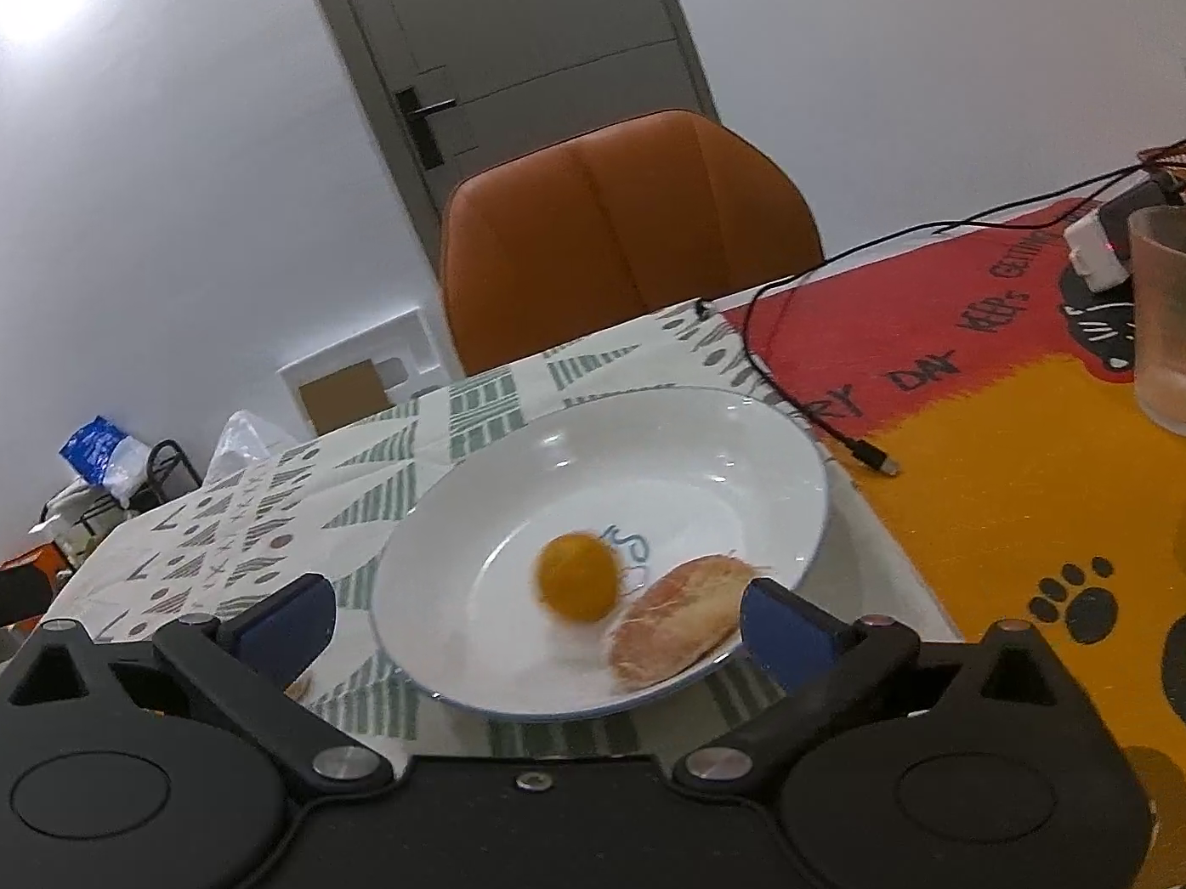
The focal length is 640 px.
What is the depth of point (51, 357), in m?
1.65
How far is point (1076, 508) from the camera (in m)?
0.20
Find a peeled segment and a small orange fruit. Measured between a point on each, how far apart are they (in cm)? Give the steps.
Peeled segment: at (683, 620), depth ~ 21.5 cm
Small orange fruit: at (578, 578), depth ~ 24.8 cm
Difference across the image ~ 3.6 cm
Depth difference = 24.8 - 21.5 = 3.3 cm
Straight-line distance = sqrt(difference across the image**2 + depth difference**2) = sqrt(3.6**2 + 3.3**2) = 4.9 cm
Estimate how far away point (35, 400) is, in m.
1.70
